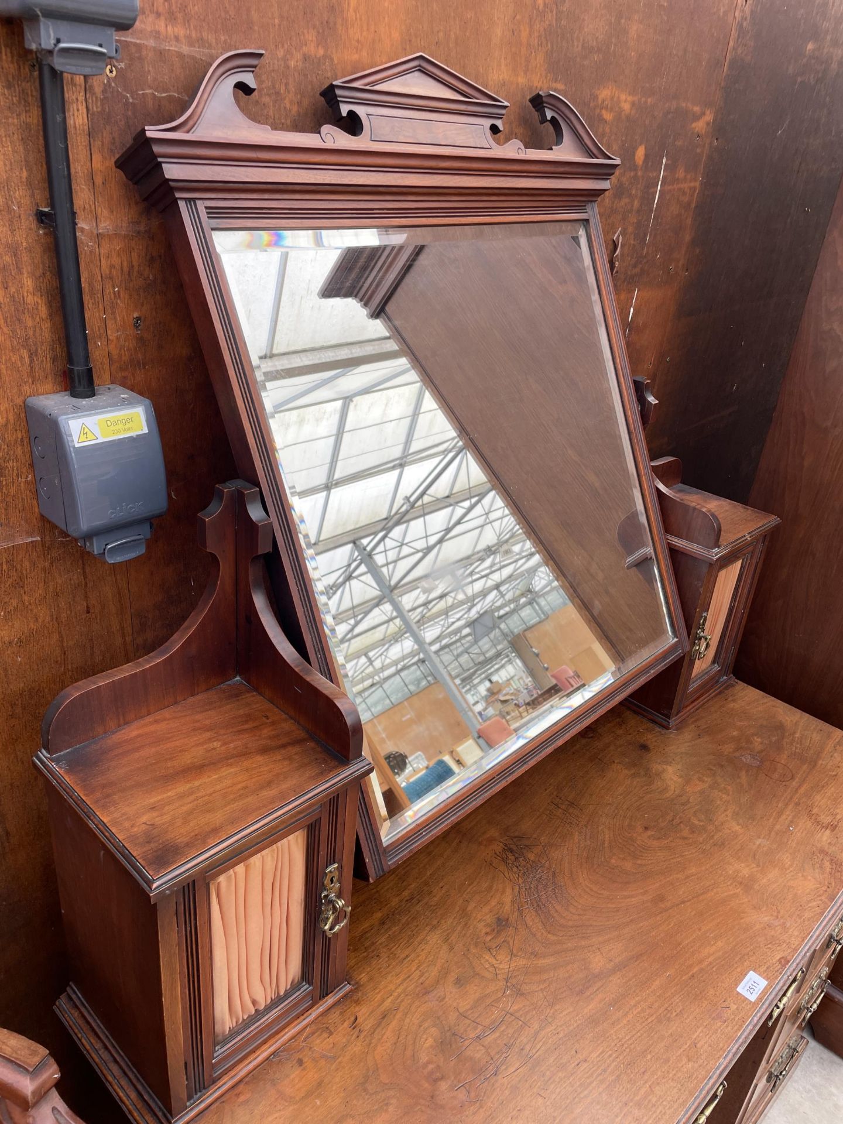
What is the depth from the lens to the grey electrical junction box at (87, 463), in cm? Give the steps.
Edge pixels: (109, 385), (109, 562)
Physical size across the line of sight ≈ 21.7 cm
Size in the image = 562 - 385 = 177 px
Focal length ≈ 790 px
Distance from the camera = focal length × physical size / size in the image = 790 × 21.7 / 177 = 96.9 cm
